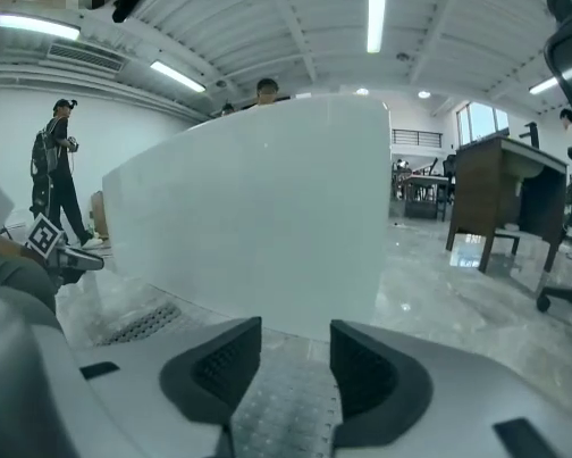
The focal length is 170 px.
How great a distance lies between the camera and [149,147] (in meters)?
3.098

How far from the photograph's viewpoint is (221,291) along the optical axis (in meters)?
0.475

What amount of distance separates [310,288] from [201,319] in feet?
1.233

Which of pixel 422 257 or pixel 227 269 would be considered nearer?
pixel 227 269

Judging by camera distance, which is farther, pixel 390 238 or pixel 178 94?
pixel 178 94

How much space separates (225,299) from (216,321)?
0.273 feet

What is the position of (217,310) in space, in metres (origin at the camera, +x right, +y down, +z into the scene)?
(-0.227, 0.266, 0.509)

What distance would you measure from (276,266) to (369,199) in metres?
0.243

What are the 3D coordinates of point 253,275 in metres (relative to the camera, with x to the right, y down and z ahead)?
(-0.081, 0.116, 0.416)

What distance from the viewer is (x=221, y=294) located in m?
0.479

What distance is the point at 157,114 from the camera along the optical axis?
303.8cm

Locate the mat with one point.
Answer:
(280, 421)

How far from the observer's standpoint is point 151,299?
22.07 inches

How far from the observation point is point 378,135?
10.27 inches

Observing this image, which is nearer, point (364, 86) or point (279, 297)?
point (279, 297)

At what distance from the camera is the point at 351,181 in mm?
294

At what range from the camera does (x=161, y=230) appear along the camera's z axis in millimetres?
534

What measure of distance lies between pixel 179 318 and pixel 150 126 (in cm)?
451.5
